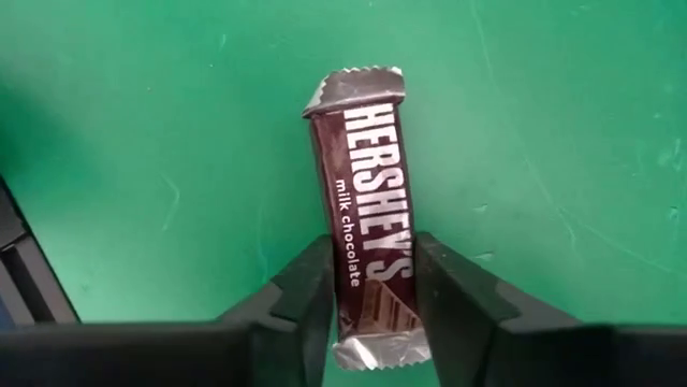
> Give the depth of the point at 356,196 relative to the camera.
around 9.2 cm
> Find the depth of the point at 292,15.
around 10.6 cm
> What's the camera depth reading for the point at 232,147?
around 10.8 cm
> 18 cm — is the point at 515,137 closer than that to the camera? Return a boolean.
true
> Report the depth value at the point at 494,152.
around 10.4 cm
